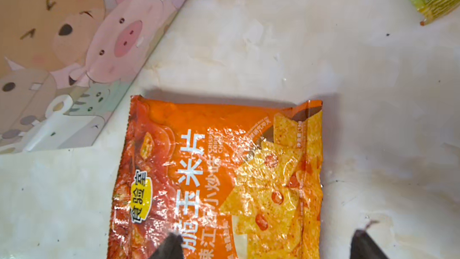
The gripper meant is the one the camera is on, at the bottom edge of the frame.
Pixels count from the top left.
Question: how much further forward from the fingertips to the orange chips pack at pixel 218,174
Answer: 86 mm

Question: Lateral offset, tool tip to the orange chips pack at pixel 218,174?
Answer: left by 34 mm

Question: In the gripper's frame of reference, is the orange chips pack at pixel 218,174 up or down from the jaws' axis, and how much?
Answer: down by 47 mm

